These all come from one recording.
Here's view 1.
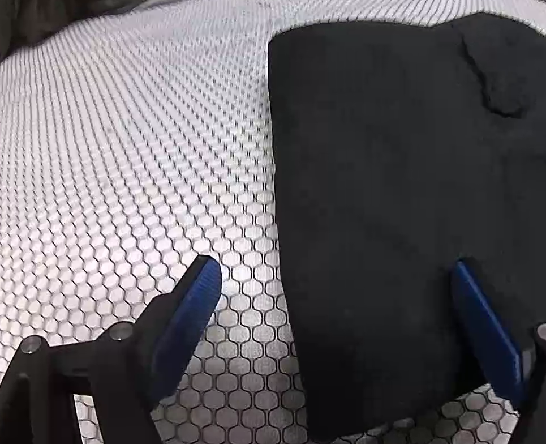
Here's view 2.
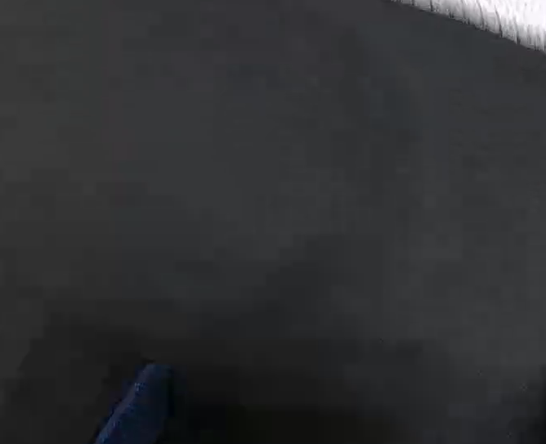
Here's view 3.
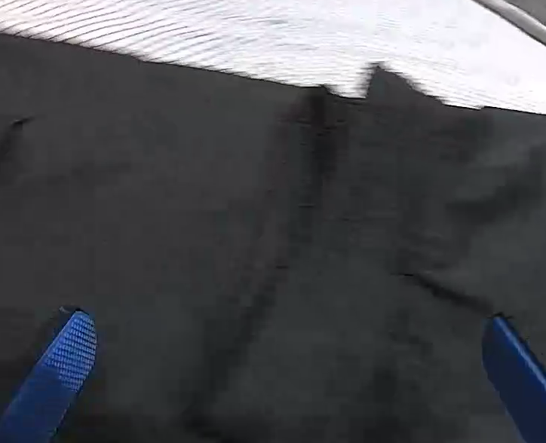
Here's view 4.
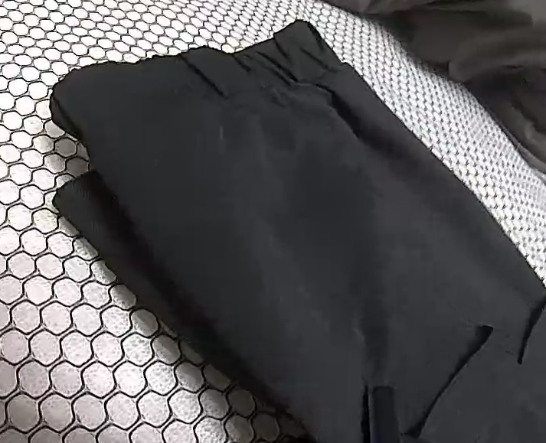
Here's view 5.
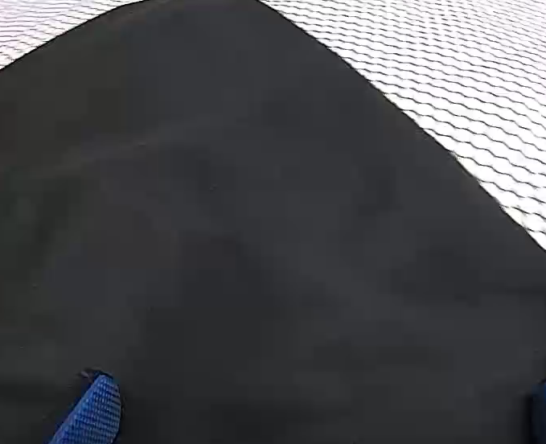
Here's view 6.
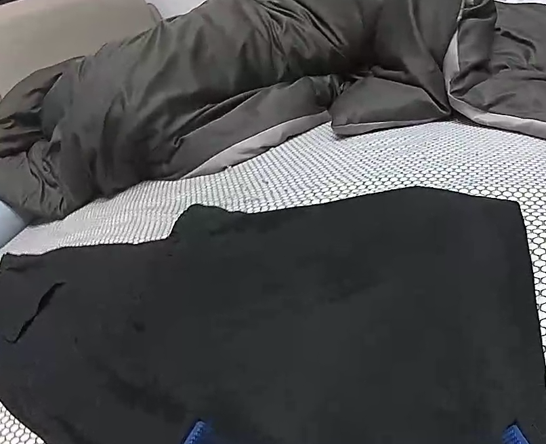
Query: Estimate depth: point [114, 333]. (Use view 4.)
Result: 15 cm
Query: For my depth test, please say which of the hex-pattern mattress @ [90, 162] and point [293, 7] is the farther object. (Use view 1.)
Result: point [293, 7]
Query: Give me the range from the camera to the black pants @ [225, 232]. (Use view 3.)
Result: 22 cm
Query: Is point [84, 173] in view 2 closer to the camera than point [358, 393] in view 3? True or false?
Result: true
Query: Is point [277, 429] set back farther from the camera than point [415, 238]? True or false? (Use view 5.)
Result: false
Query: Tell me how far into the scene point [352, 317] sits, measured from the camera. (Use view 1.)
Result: 12 cm
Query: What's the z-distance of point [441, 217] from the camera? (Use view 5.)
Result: 16 cm
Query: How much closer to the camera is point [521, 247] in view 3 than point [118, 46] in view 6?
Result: 45 cm
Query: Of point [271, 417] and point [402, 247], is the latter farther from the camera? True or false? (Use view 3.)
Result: true
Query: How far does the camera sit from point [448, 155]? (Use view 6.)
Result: 49 cm
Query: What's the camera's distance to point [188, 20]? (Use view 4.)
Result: 29 cm
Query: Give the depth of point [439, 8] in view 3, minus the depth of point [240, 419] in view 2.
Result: 41 cm
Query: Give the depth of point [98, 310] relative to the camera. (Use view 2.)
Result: 13 cm
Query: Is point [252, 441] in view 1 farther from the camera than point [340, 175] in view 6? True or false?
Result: false
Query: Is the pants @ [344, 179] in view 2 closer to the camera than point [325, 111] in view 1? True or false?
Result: true
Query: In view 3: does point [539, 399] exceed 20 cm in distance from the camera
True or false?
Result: false
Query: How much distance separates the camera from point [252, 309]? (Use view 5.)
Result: 14 cm
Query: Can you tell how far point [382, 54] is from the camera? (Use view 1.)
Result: 19 cm
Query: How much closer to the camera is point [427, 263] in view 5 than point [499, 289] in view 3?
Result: 8 cm
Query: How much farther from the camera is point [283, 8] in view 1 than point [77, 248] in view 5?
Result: 21 cm
